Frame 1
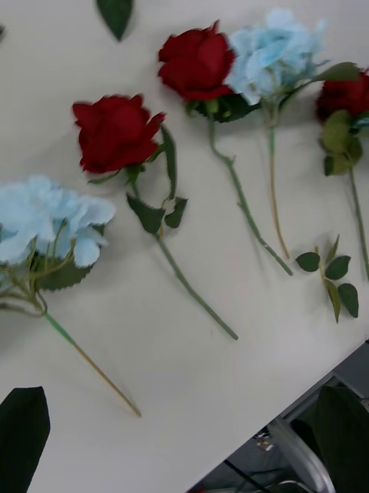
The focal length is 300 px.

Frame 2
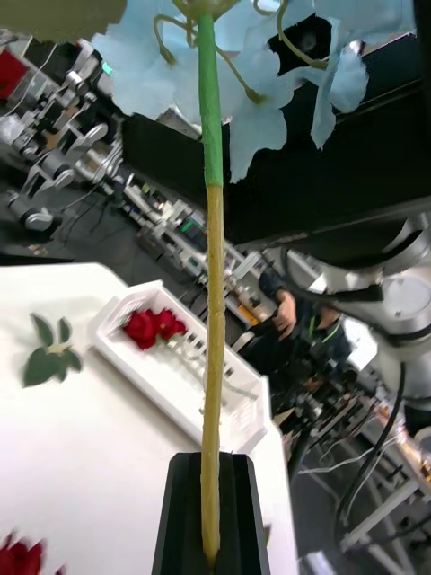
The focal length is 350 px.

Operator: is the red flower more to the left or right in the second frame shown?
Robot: Left
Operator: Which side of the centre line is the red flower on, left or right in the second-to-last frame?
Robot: Right
